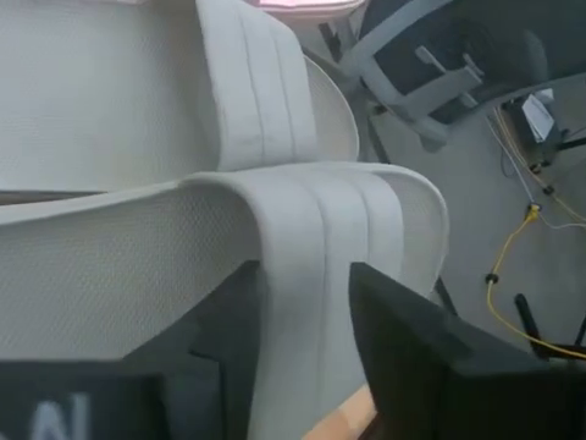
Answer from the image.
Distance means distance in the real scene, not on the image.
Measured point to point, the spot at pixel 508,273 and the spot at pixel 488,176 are 0.60 metres apart.
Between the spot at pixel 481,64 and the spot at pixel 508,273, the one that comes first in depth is the spot at pixel 481,64.
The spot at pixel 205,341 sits 0.06 metres from the camera.
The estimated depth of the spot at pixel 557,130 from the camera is 2.97 metres.
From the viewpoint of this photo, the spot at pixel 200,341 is 0.06 metres away.
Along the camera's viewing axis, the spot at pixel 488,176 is 2.51 metres out.
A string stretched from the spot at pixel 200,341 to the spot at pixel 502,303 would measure 2.66 metres.
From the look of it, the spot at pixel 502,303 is 2.37 metres from the camera.
